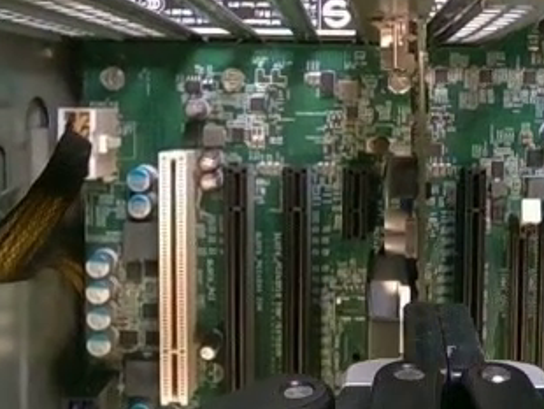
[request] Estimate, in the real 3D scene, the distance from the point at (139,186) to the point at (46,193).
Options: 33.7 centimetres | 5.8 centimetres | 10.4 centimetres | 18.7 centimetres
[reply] 5.8 centimetres
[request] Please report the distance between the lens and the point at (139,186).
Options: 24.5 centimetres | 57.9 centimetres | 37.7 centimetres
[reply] 24.5 centimetres
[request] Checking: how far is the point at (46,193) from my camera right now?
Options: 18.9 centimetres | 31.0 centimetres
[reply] 18.9 centimetres
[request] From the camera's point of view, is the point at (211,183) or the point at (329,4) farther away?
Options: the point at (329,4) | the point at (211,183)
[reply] the point at (211,183)
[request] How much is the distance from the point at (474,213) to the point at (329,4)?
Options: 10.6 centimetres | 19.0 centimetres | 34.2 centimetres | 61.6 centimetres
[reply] 10.6 centimetres
